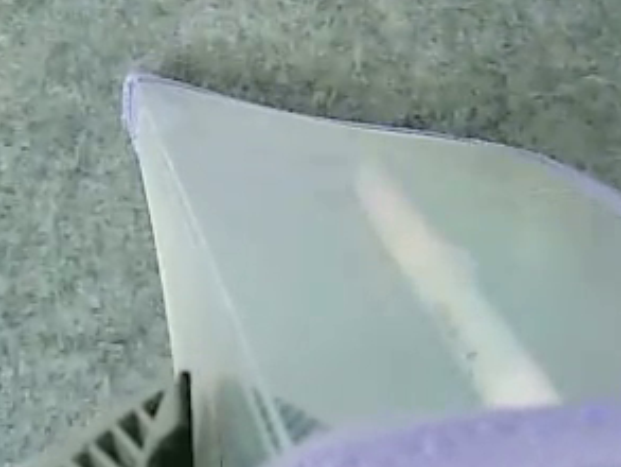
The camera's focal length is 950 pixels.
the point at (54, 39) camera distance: 29.3 cm
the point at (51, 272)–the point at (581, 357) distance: 15.5 cm
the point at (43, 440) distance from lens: 28.0 cm
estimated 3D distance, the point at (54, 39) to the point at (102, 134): 3.3 cm
